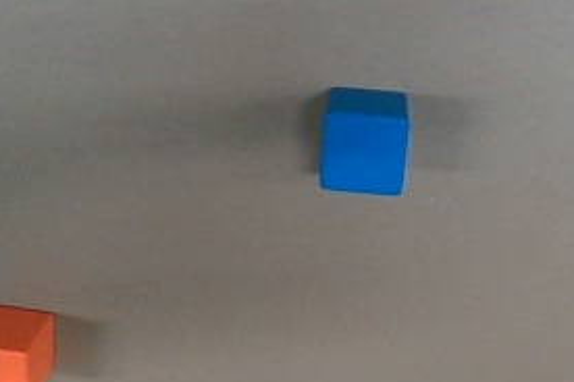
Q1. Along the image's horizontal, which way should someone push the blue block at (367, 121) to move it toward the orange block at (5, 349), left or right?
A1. left

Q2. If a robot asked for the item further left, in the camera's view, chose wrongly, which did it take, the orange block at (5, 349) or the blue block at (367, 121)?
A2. the blue block

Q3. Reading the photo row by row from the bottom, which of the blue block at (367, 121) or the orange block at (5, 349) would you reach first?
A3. the orange block

